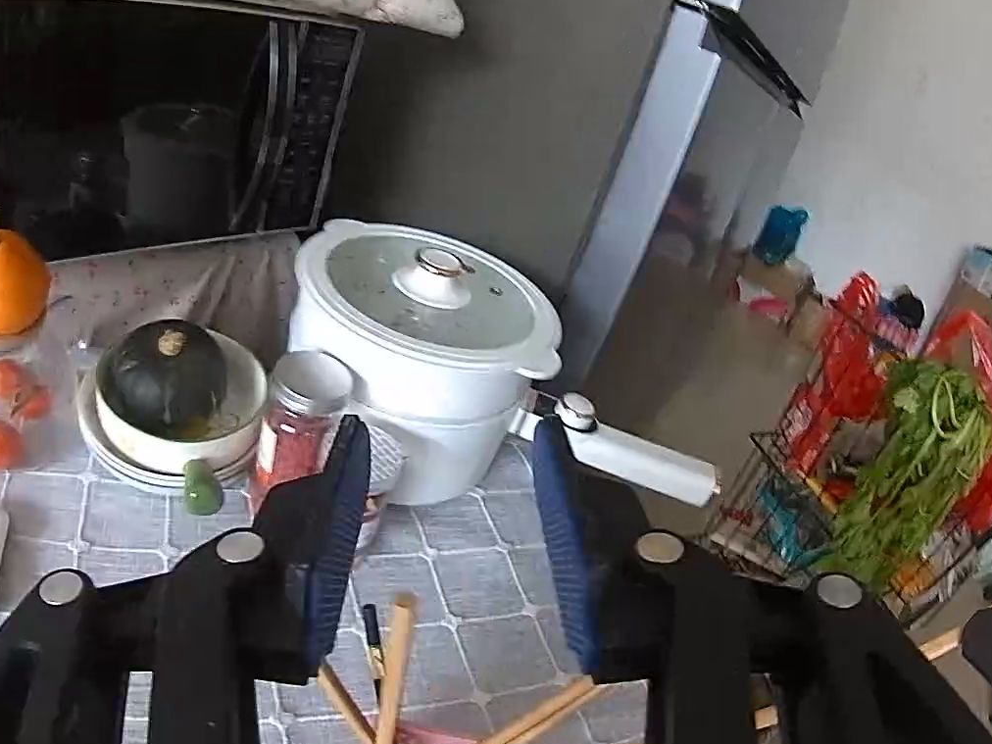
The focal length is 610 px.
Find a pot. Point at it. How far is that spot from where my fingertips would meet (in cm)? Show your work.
Where the fingertips would meet: at (455, 443), depth ~ 13.1 cm
Pot: at (424, 352), depth ~ 43.7 cm
Ahead = object depth - fingertip depth = 43.7 - 13.1 = 30.6 cm
Right of the fingertips ~ -2.3 cm
Down from the fingertips ~ 1.3 cm
Total distance = sqrt(ahead**2 + right**2 + down**2) = sqrt(30.6**2 + (-2.3)**2 + 1.3**2) = 30.7 cm
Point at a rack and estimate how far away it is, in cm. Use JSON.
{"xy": [771, 449], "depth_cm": 62.0}
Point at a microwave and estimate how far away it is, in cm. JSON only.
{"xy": [106, 126], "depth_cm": 44.9}
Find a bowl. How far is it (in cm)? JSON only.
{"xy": [183, 454], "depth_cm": 41.0}
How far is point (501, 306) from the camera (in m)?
0.54
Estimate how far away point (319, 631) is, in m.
0.07
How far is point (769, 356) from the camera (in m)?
2.10
